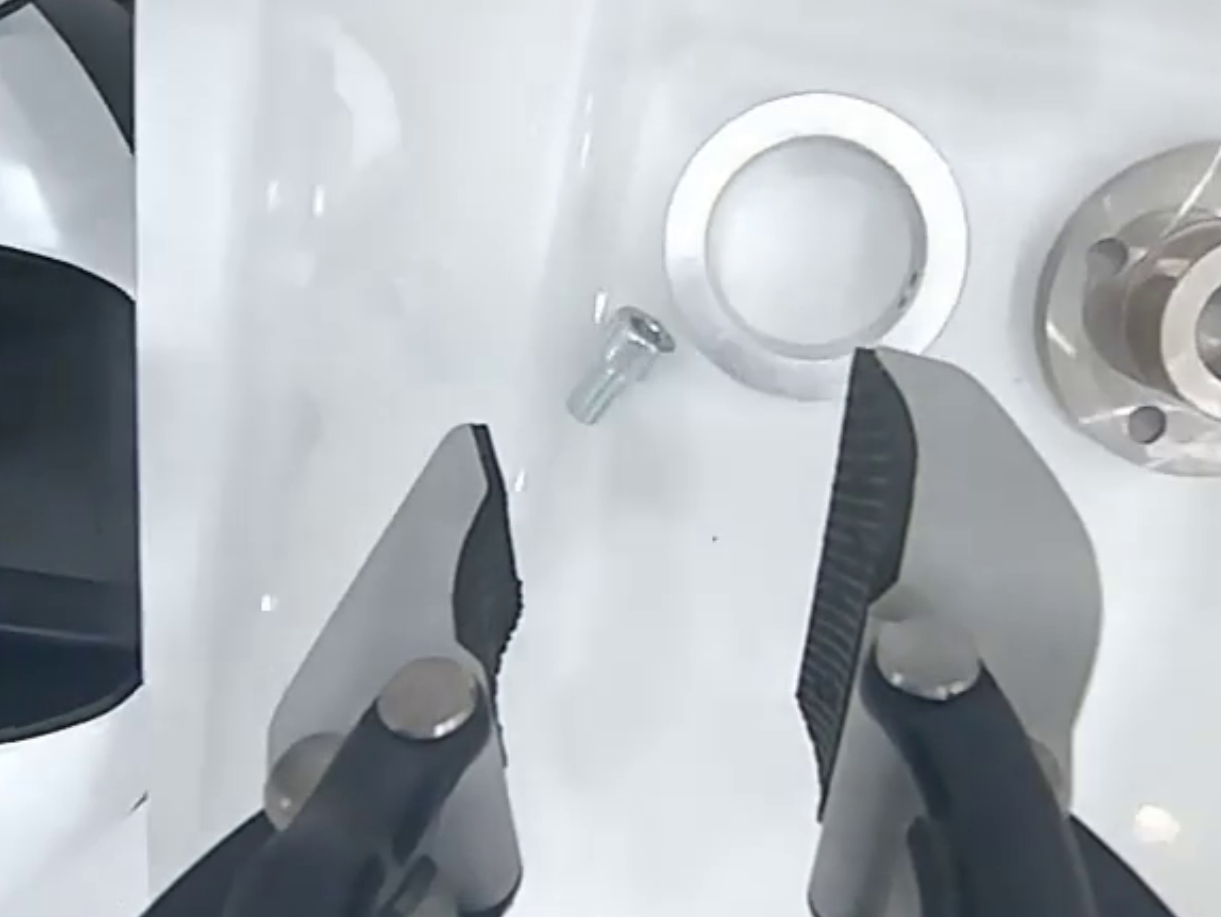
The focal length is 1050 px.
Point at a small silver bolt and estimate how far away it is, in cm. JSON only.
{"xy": [639, 339], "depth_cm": 19.9}
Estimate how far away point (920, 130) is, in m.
0.188
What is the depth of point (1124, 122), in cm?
18.6
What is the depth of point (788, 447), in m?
0.206
